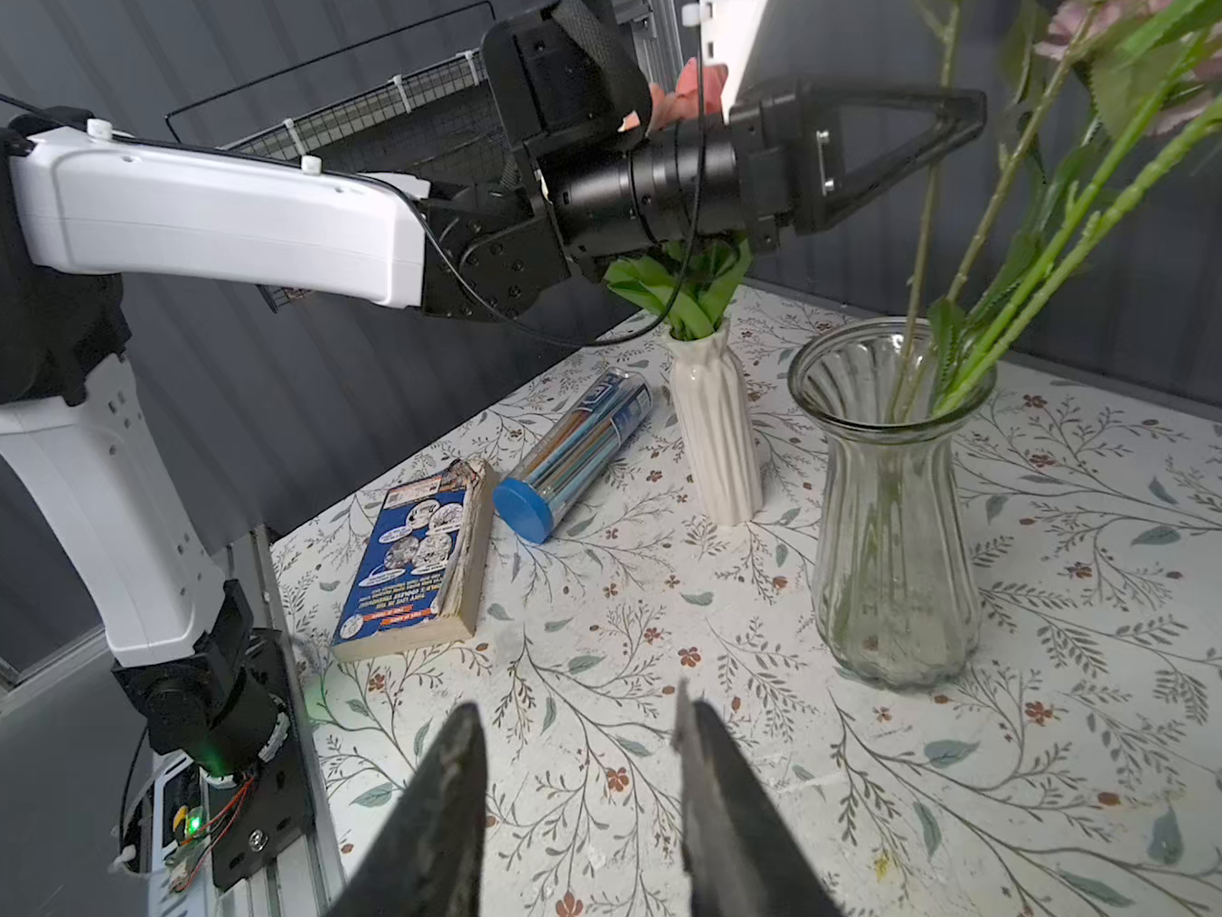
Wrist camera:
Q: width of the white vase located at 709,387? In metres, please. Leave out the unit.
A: 0.054
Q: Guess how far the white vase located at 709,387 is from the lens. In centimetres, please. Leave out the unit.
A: 47.3
